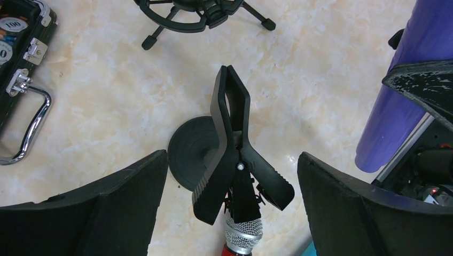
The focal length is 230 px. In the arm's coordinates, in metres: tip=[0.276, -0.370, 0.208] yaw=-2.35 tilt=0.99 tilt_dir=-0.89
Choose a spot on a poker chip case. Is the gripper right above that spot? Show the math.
Poker chip case: pixel (29, 23)
Spot straight below the gripper: (230, 157)
Gap right in the image ≈ -0.222 m
Gap up in the image ≈ 0.160 m
Image right, in the arm's axes = (cos(yaw), sin(yaw)) = (cos(-2.35), sin(-2.35)) = (-0.703, -0.711)
Image up, in the arm's axes = (-sin(yaw), cos(yaw)) = (0.711, -0.703)
Move = gap right × image right + gap up × image up = -0.222 × (-0.703, -0.711) + 0.160 × (0.711, -0.703) = (0.270, 0.045) m
New position = tip + move = (0.276, -0.370) + (0.270, 0.045) = (0.546, -0.325) m
Distance to move = √(0.270² + 0.045²) = 0.274 m
Lined up (within 0.02 m)? 0.274 ≥ 0.02, so no
